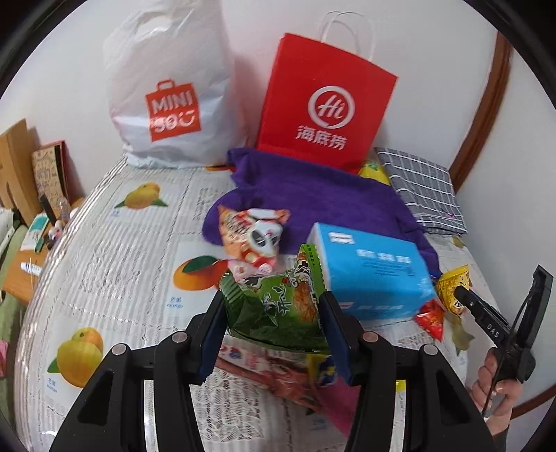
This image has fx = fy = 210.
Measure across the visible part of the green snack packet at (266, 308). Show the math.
Actual size ≈ 4.7 cm
Opposite edges: (227, 317), (318, 298)
Size in pixels = sqrt((318 - 227)^2 + (317 - 298)^2) = 93 px
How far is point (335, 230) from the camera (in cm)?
22.1
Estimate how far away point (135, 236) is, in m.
0.224
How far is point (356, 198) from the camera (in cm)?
40.5
